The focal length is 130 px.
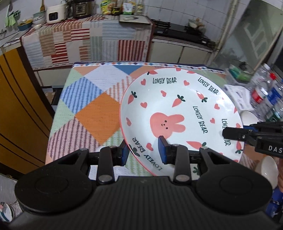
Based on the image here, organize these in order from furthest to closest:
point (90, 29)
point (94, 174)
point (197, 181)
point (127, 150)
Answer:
point (90, 29)
point (94, 174)
point (127, 150)
point (197, 181)

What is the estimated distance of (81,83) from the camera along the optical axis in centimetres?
42.4

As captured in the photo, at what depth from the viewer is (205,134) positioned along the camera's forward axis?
184 millimetres

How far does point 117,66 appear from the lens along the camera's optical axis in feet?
1.68

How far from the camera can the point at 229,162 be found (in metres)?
0.07

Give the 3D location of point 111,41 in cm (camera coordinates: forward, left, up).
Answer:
(108.7, 29.6, 62.8)

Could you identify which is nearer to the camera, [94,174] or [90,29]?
[94,174]

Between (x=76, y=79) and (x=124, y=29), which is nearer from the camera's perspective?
(x=76, y=79)

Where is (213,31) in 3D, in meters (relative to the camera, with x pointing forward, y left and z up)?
(1.237, -0.860, 0.944)

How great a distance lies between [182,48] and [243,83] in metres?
0.92

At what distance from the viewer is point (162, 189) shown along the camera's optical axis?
0.05 metres

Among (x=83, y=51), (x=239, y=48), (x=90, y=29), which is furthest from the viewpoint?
(x=83, y=51)

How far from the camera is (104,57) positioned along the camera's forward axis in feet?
3.96

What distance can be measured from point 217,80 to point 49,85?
1.68 meters

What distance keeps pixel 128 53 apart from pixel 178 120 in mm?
1193

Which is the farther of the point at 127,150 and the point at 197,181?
the point at 127,150

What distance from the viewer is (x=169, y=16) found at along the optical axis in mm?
1319

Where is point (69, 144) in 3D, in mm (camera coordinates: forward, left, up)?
(285, 182, -88)

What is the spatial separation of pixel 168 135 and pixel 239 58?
1105mm

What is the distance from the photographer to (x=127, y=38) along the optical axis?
1.10 m

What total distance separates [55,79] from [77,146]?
135.6 centimetres

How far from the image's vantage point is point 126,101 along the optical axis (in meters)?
0.17

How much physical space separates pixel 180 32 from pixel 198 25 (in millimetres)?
279
